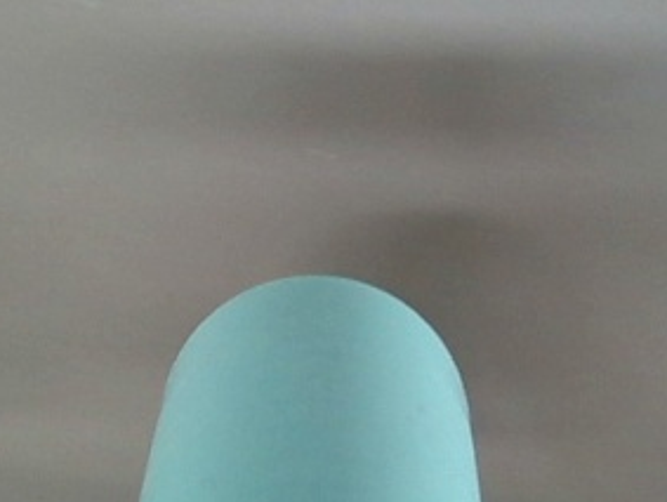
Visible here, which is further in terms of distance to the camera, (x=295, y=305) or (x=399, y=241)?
(x=399, y=241)

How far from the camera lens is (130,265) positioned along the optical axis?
1.137 ft

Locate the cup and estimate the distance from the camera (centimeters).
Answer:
(309,448), 13.8 centimeters

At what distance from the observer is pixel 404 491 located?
0.444 ft

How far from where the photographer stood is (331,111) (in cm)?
32.0

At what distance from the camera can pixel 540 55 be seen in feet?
1.005

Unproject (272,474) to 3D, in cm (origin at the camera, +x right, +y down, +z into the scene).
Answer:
(-0.9, 3.3, 13.3)

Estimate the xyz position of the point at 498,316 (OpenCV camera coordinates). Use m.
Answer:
(0.061, 0.024, 0.335)

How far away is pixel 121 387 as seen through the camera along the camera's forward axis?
1.190 feet

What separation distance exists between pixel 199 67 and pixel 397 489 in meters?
0.219

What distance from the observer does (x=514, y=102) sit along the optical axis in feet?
1.024

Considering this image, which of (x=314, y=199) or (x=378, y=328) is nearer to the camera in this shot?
(x=378, y=328)

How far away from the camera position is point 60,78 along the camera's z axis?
1.078ft

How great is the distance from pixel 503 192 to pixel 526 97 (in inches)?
1.34

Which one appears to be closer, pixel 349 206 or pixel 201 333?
pixel 201 333

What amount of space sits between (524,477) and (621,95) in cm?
15.1

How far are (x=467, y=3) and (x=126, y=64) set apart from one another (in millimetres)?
121

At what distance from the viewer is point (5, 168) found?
34.1 centimetres
